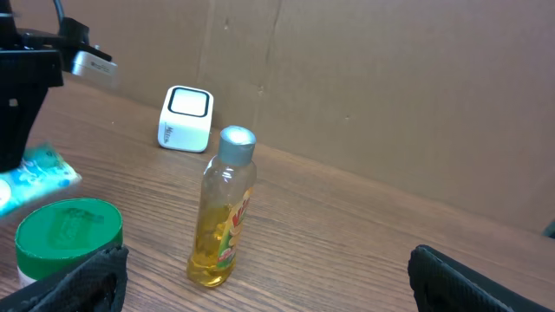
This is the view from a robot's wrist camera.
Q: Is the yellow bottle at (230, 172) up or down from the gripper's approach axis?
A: Down
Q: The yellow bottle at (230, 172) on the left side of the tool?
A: Yes
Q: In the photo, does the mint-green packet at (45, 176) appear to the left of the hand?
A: Yes
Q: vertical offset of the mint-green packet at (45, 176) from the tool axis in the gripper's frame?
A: 2.0 inches down
